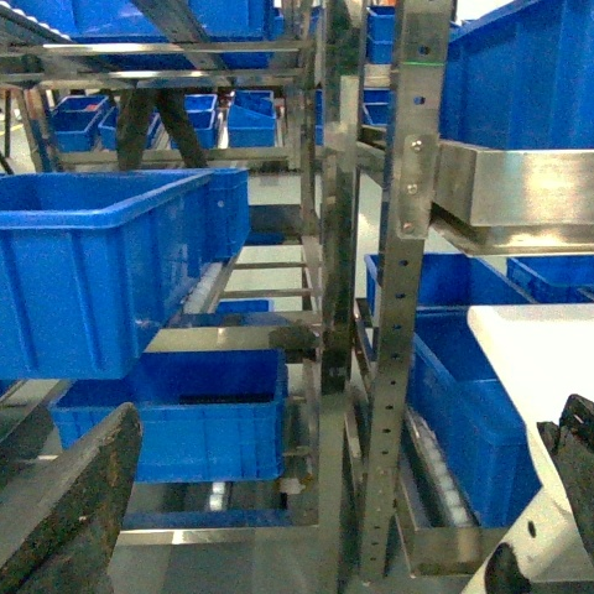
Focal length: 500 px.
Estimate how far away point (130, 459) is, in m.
0.10
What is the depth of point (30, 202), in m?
0.90
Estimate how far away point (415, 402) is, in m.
1.04
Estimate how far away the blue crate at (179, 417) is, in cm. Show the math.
True span ≈ 41.2 cm
Edges: (54, 420), (281, 415)
Apparent span = √((281 − 54)² + (420 − 415)²) = 227 px
Distance from the camera = focal length × true span / apparent span = 500 × 41.2 / 227 = 90.7 cm
